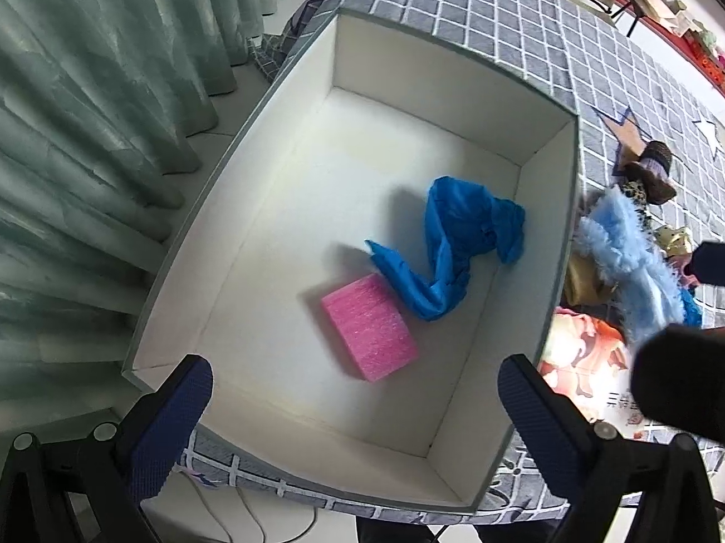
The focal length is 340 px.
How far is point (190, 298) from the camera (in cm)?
19.3
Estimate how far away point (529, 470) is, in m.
0.227
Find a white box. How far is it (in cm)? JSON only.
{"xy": [336, 161], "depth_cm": 27.6}
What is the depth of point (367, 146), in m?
0.281
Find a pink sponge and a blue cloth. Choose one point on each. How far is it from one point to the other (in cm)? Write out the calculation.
Pink sponge: at (364, 314), depth ≈ 23.0 cm
Blue cloth: at (466, 221), depth ≈ 24.6 cm
Offset in the image plane ≈ 10.2 cm
Depth offset = 24.6 - 23.0 = 1.6 cm
Straight-line distance = sqrt(offset in the image plane^2 + depth offset^2) = sqrt(10.2^2 + 1.6^2) = 10.3 cm
